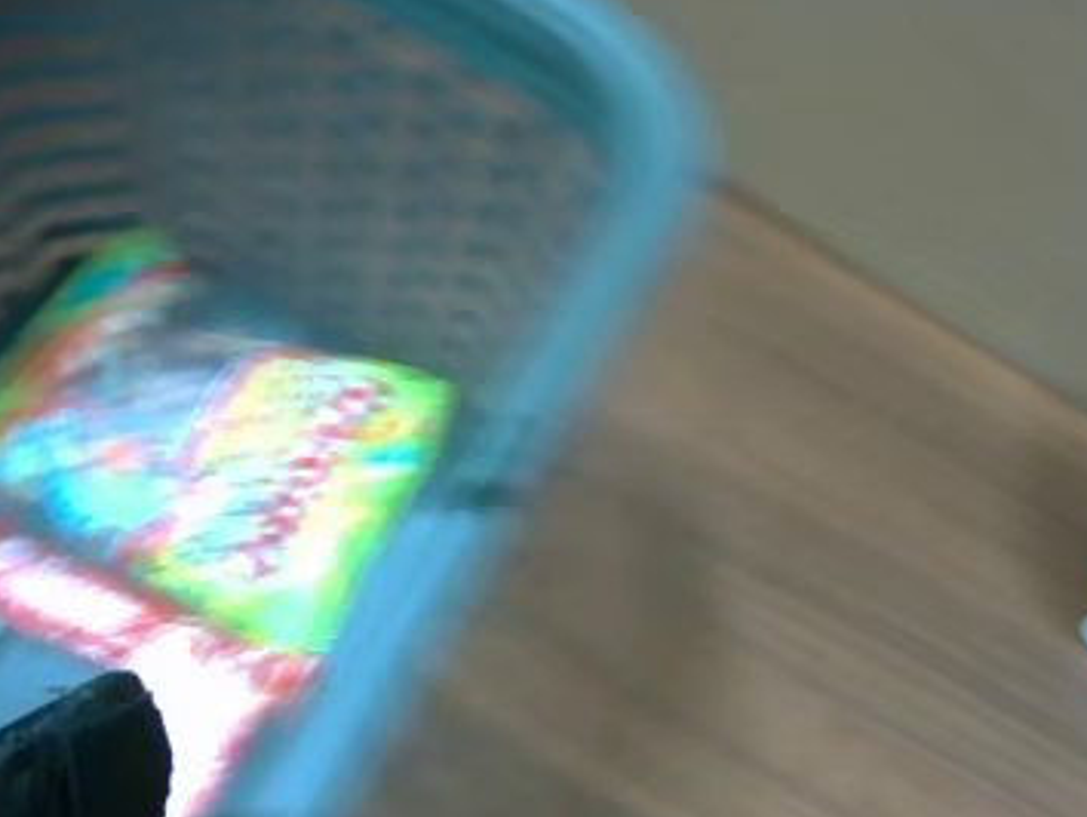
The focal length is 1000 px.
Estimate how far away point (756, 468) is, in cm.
59.9
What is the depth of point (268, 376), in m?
0.458
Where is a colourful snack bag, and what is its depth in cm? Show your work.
Location: (213, 453)
Opposite edges: (112, 563), (240, 315)
Apparent span = sqrt((240 - 112)^2 + (563 - 315)^2) = 279 px
Actual span ≈ 12.5 cm
Depth = focal length * actual span / apparent span = 1000 * 12.5 / 279 = 44.8 cm
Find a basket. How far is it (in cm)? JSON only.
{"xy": [78, 29], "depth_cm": 38.7}
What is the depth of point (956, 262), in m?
0.665
